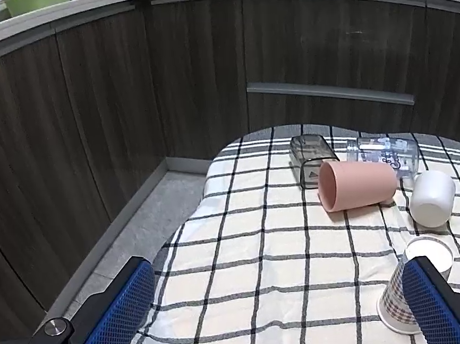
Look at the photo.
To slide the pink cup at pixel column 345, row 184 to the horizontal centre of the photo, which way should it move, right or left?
left

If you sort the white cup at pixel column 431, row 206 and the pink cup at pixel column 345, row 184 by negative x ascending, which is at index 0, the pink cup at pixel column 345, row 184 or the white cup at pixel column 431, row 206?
the white cup

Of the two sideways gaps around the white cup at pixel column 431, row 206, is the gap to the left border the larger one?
yes

